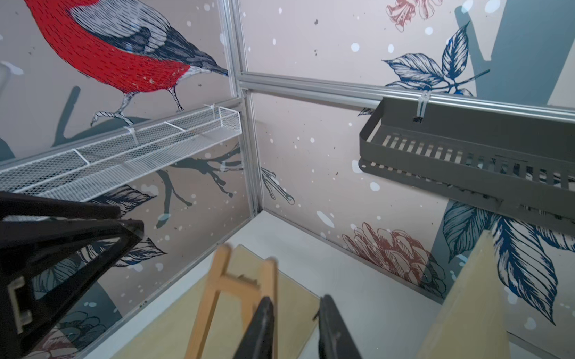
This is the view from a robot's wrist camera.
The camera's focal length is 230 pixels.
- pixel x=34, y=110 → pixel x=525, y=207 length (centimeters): 70.6
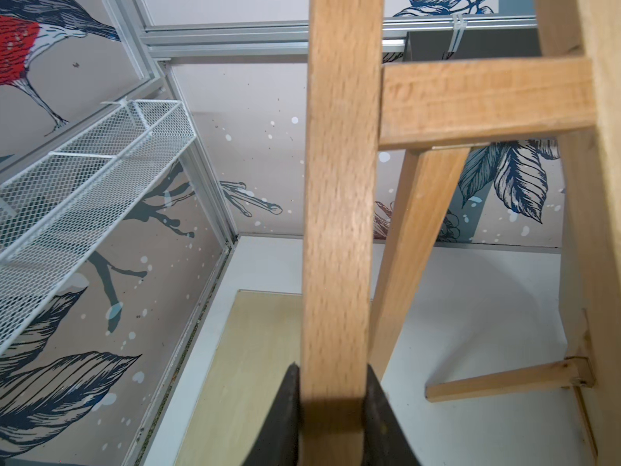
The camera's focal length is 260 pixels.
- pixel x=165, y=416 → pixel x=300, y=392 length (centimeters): 50.2
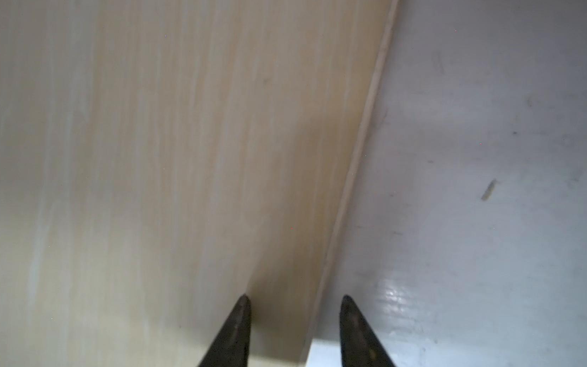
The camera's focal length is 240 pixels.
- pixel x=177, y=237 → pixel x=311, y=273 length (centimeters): 5.3
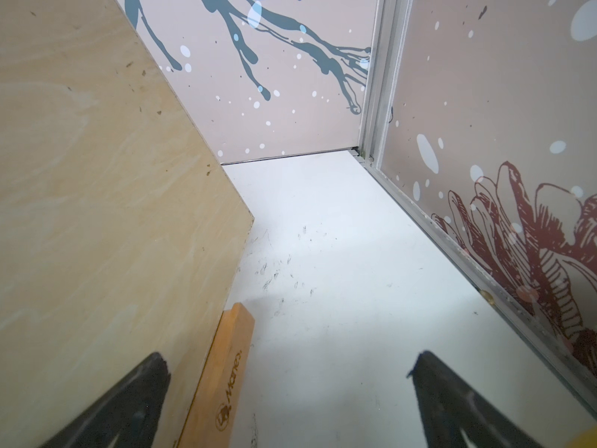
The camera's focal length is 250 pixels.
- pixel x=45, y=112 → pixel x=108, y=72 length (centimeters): 4.7
